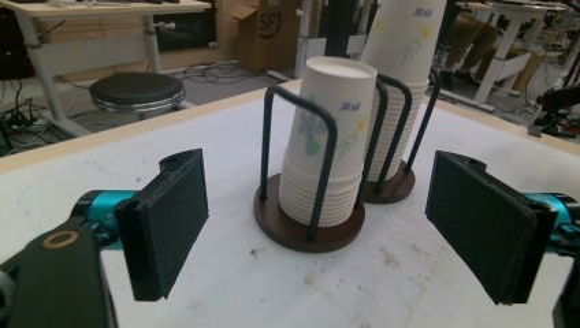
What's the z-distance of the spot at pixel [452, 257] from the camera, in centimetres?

That's 26.3 cm.

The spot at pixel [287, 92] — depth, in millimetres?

The spot at pixel [287, 92] sits about 200 mm away.

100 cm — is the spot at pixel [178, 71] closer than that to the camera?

Nope.

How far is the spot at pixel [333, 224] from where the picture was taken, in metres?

That's 0.265 m.

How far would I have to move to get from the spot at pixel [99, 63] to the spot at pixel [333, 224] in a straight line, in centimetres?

183.6 cm or so.

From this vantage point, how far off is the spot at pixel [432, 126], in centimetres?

50.0 cm, roughly.

